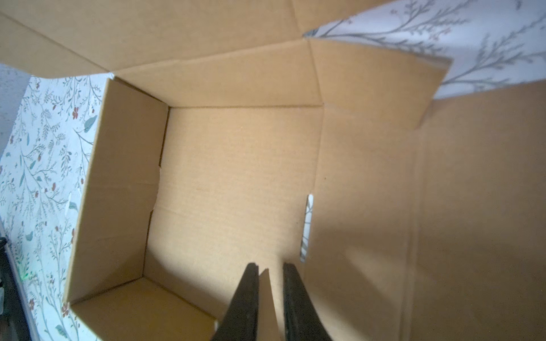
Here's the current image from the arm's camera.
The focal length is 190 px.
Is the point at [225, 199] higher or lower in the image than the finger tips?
The point at [225, 199] is higher in the image.
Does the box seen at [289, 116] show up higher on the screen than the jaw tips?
Yes.
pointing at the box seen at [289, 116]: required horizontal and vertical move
The alignment correction needed for the box seen at [289, 116] in the gripper's frame is 1.1 centimetres to the right and 5.9 centimetres up.
